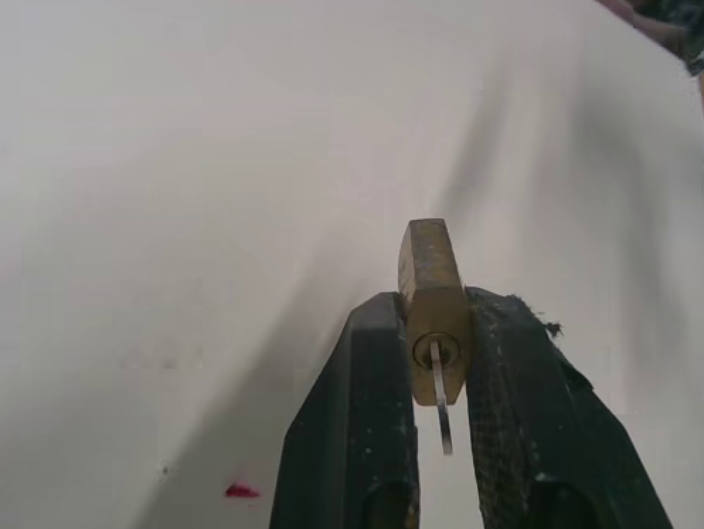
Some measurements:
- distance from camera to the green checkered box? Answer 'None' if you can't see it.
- None
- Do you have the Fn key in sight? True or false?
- false
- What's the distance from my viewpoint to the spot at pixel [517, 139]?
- Depth: 263 mm.
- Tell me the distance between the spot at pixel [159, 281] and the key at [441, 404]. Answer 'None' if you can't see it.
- I'd say 81 mm.
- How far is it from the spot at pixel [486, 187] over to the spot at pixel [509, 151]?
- They're about 36 mm apart.
